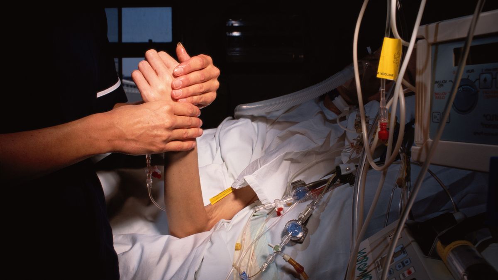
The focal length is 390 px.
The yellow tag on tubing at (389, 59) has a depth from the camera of 68.2 cm.
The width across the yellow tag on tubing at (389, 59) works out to 3.4 cm.
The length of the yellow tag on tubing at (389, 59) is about 7.0 cm.
